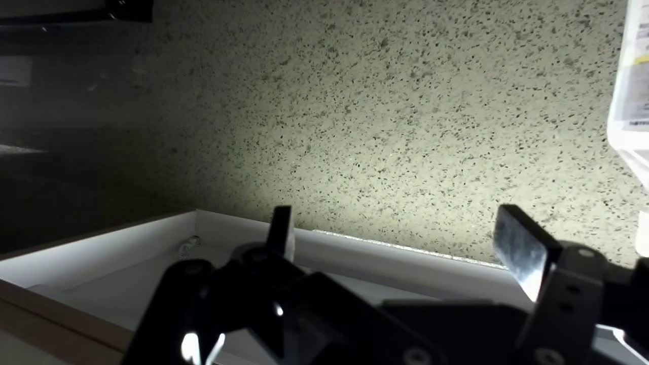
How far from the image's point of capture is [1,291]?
28.8cm

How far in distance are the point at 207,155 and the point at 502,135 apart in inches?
15.00

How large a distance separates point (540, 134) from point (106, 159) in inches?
24.89

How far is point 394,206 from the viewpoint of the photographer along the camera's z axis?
16.94 inches

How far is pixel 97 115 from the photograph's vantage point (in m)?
0.61

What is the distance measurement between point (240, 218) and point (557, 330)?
471 mm

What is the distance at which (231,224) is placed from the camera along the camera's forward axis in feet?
1.71

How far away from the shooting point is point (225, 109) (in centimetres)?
50.6

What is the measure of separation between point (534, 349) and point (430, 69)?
36.3 cm

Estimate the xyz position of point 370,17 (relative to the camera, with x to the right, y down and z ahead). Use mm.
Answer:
(49, -183, 411)

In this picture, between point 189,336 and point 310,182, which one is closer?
point 189,336

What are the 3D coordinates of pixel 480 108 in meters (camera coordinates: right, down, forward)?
(0.157, -0.076, 0.380)

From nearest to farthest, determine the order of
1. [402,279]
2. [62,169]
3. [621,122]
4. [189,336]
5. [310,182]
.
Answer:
[189,336]
[621,122]
[402,279]
[310,182]
[62,169]

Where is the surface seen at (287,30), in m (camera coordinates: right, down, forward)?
(-0.048, -0.186, 0.453)

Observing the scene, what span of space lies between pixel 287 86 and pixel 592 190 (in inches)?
13.56

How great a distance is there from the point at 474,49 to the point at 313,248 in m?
0.29

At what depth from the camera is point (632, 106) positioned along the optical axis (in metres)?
0.17

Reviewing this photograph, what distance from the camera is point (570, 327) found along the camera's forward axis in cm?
7.9

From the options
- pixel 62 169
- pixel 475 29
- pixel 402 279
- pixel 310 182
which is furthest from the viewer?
pixel 62 169

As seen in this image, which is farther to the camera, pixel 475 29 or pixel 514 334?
pixel 475 29

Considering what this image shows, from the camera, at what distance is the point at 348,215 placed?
45.4cm

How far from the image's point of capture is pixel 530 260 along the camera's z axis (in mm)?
133
